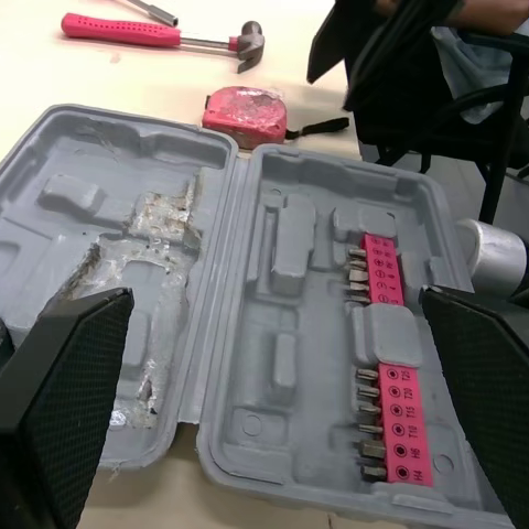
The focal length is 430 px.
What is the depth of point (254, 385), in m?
0.17
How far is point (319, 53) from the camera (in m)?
0.31
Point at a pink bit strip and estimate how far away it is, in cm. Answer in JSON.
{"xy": [386, 369], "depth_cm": 17.9}
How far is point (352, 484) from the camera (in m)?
0.16
